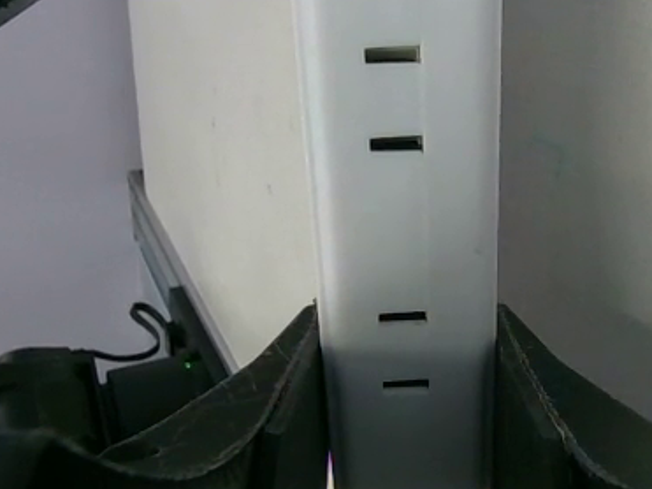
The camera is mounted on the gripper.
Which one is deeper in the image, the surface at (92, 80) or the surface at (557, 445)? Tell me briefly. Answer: My answer is the surface at (92, 80).
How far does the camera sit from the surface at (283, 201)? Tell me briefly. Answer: Depth: 31.5 centimeters.
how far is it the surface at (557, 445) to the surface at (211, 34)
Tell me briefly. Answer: It comes to 34.6 centimeters.
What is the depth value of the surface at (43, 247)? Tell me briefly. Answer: That's 71.4 centimeters.
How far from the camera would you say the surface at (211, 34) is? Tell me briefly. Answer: Roughly 37.9 centimeters.
